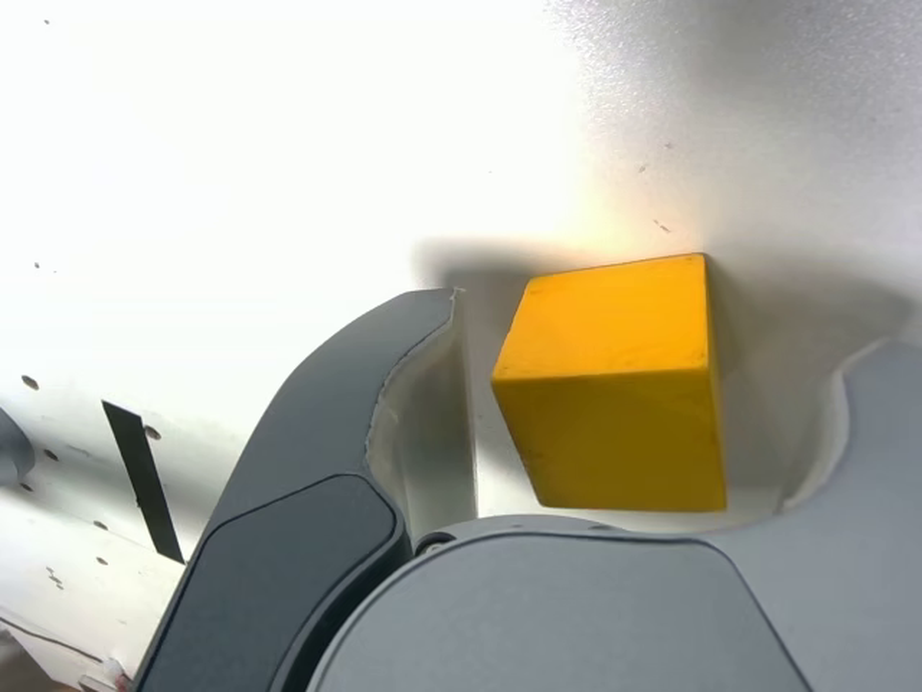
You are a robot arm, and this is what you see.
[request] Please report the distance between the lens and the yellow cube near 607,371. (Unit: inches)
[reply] 4.0 in
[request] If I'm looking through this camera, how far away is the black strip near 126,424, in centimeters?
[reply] 25.6 cm
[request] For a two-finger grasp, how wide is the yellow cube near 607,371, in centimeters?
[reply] 4.0 cm
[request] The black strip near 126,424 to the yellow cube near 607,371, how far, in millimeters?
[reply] 238 mm
